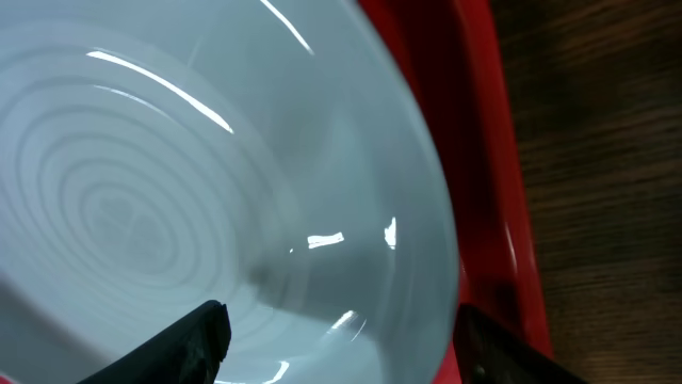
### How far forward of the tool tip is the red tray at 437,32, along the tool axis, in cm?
~1.4 centimetres

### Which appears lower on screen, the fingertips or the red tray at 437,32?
the fingertips

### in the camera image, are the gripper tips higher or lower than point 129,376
higher

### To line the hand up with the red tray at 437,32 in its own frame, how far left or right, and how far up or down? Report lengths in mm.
23 millimetres to the right; 71 millimetres up

